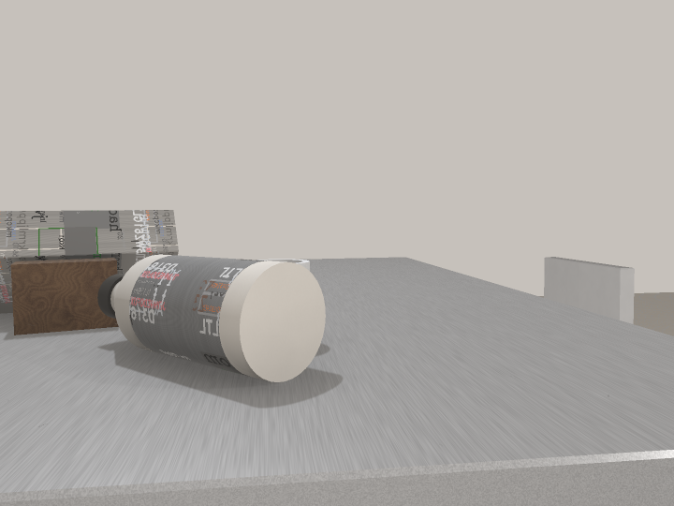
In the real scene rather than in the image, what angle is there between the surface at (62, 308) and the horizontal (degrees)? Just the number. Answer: 90
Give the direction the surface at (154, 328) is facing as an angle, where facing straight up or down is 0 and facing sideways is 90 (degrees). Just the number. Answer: 76
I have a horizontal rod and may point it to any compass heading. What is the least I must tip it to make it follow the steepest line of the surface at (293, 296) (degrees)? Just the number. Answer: 90
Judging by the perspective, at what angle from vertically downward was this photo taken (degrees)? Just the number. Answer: 86
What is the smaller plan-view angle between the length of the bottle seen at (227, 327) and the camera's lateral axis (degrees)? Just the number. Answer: 40
